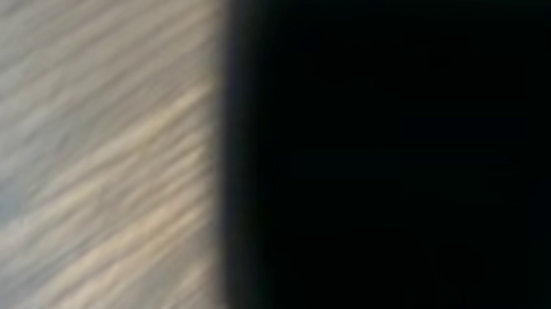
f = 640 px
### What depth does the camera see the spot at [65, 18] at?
281 mm

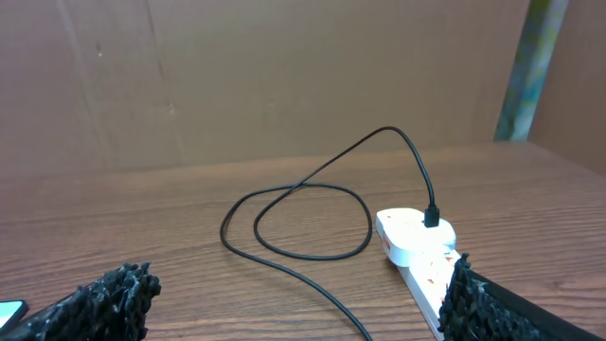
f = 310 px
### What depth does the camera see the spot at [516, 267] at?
336 mm

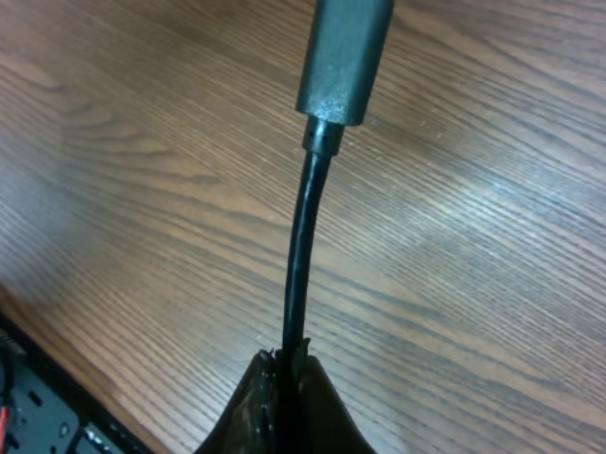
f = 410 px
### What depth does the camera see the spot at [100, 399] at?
323 mm

